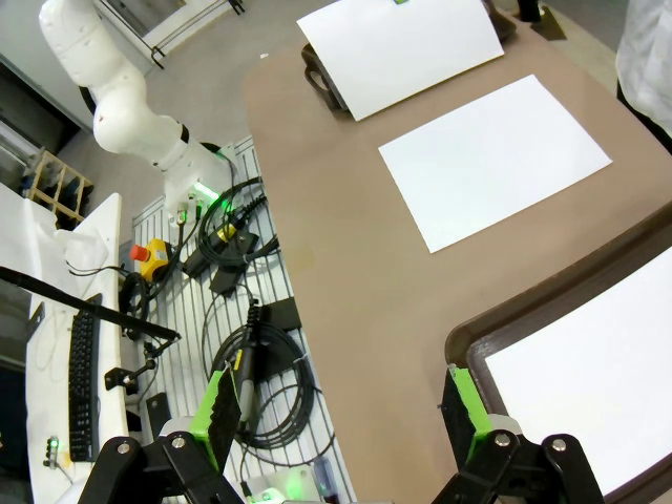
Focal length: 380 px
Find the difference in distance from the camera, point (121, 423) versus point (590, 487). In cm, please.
About 64.2 centimeters.
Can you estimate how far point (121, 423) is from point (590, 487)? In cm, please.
About 90.1 centimeters.
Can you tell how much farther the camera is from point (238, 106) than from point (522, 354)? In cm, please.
About 201.3 centimeters.
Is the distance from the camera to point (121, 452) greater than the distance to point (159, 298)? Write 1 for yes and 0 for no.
0
